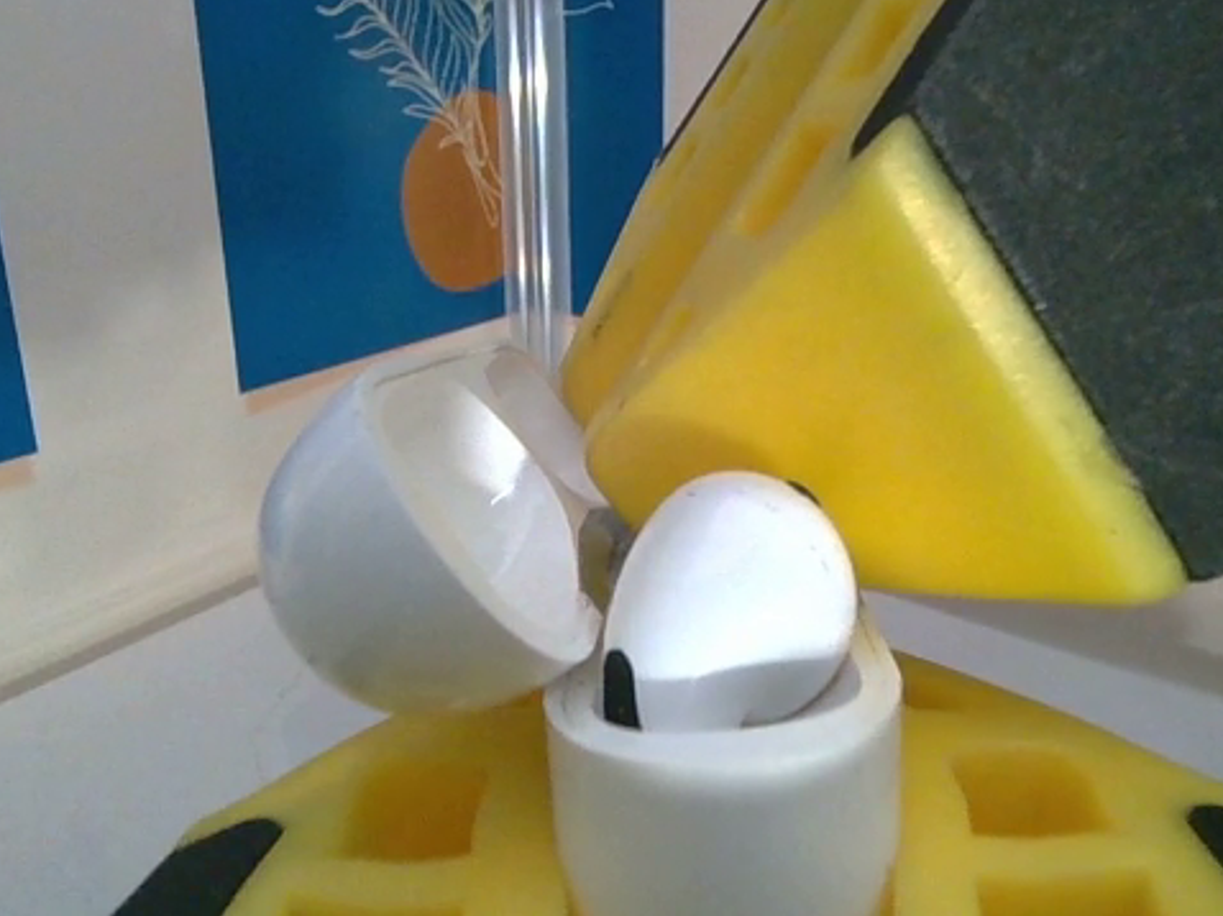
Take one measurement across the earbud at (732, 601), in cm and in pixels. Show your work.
True size ≈ 1.5 cm
Opposite edges: (612, 601), (855, 601)
Size in pixels = 855 − 612 = 243 px
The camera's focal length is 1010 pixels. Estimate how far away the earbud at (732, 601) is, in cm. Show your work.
Depth = focal length × true size / size in pixels = 1010 × 1.5 / 243 = 6.2 cm
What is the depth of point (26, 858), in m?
0.443
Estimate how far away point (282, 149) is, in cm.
67.1
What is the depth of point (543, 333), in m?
0.885
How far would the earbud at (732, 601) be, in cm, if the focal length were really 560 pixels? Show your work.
Depth = focal length × true size / size in pixels = 560 × 1.5 / 243 = 3.5 cm
